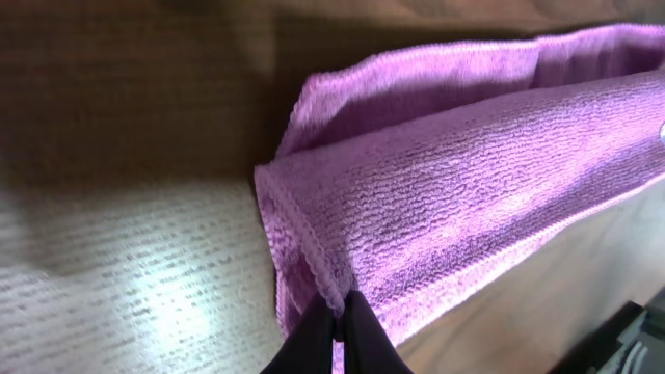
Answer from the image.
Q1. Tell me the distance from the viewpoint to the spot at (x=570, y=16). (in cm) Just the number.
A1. 18.6

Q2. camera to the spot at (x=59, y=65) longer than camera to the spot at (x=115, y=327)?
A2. no

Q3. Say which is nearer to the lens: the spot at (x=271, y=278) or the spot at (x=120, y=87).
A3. spot at (x=120, y=87)

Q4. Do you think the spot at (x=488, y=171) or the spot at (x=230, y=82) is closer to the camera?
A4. spot at (x=230, y=82)

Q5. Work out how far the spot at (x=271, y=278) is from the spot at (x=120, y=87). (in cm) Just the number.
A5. 8.4

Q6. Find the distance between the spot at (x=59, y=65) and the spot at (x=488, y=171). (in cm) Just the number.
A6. 13.6

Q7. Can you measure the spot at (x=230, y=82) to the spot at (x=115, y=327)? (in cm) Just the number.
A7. 8.6

